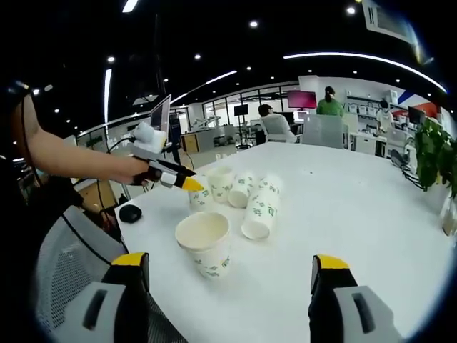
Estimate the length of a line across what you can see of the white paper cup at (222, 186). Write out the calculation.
Physical size ≈ 9.5 cm
Endpoints: (217, 167), (227, 200)
Apparent size = sqrt((227 - 217)^2 + (200 - 167)^2) = 34 px
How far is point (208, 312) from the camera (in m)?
0.145
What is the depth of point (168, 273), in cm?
21.2
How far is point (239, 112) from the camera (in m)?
4.138
